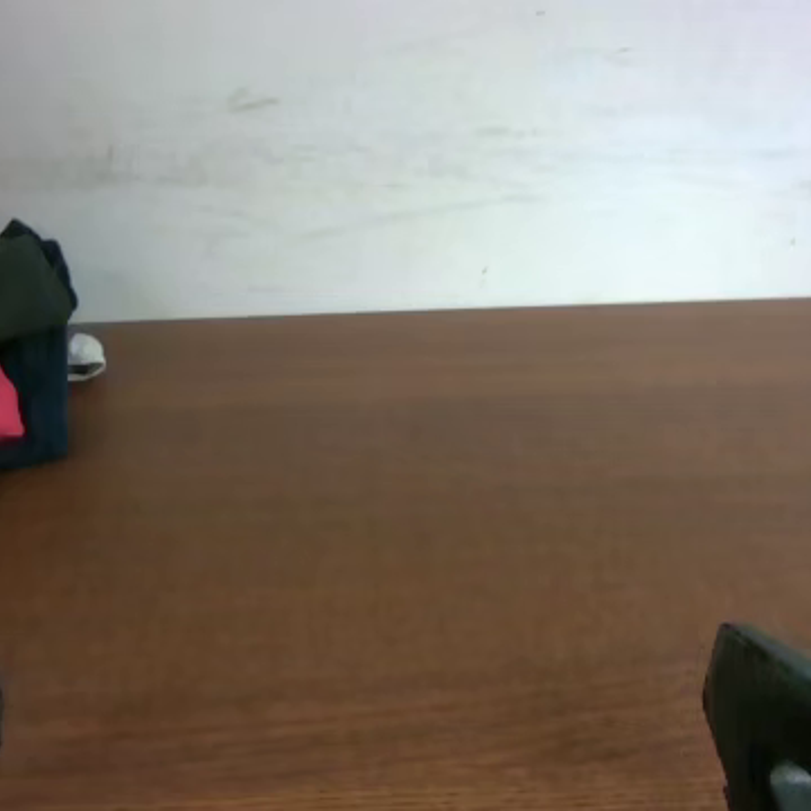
(1) In the left-right direction, how far is the black fabric at pixel x=28, y=357 from the fingers, in m?
Solution: 0.203 to the left
(2) The black fabric at pixel x=28, y=357: still ahead of the fingertips after they advance 0.72 m in the direction they face? Write 1 for yes and 0 for no.
Solution: 0
